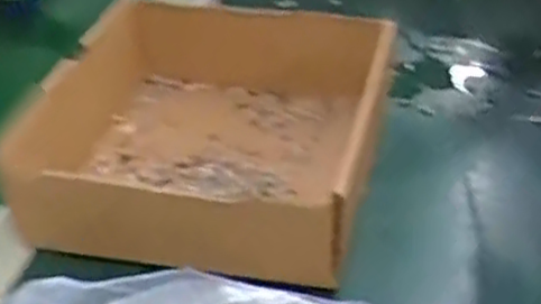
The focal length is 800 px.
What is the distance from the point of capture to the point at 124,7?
0.587 meters

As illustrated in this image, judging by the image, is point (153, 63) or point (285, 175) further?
point (153, 63)

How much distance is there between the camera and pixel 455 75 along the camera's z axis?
0.631 m

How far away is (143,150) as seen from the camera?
0.566 meters

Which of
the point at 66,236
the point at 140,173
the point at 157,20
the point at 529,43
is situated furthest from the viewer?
the point at 529,43

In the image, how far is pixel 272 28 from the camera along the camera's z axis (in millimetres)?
602

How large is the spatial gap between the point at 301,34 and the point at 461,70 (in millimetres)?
135

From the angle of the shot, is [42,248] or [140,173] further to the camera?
[140,173]

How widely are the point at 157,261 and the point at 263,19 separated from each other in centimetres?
21.5

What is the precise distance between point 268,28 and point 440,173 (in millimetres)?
168

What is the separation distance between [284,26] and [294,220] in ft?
0.717

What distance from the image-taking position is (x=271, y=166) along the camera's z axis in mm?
534

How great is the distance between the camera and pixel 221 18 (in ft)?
1.988

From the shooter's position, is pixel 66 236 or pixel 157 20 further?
pixel 157 20

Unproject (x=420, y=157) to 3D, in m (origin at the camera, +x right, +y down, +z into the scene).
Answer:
(0.112, 0.004, 0.594)

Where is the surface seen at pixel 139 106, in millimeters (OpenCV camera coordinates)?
(-97, -34, 605)

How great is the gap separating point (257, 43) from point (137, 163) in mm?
134

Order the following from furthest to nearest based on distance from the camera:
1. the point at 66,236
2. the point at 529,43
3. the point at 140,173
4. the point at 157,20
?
the point at 529,43 > the point at 157,20 > the point at 140,173 > the point at 66,236

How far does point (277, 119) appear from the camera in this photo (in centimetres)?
57.8

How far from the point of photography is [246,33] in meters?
0.609

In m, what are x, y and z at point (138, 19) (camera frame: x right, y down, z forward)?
(-0.096, -0.097, 0.596)

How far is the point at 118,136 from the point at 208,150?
2.68 inches

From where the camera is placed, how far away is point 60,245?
1.594 feet
